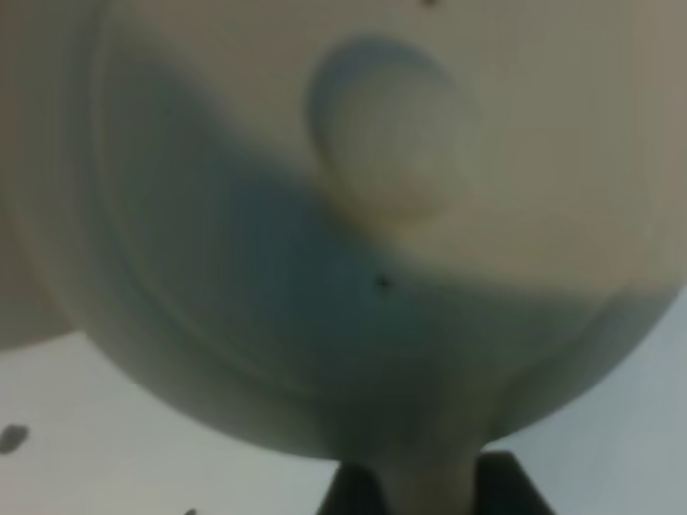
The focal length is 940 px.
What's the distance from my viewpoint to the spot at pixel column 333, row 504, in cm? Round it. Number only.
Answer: 10
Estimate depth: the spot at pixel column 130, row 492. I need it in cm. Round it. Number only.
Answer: 25
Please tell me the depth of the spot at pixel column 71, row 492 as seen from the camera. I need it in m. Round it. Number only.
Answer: 0.24
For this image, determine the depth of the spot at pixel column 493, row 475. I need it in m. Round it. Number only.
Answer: 0.11
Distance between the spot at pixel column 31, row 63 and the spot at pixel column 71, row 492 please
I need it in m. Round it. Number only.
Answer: 0.12
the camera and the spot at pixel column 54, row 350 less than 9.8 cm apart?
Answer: nope
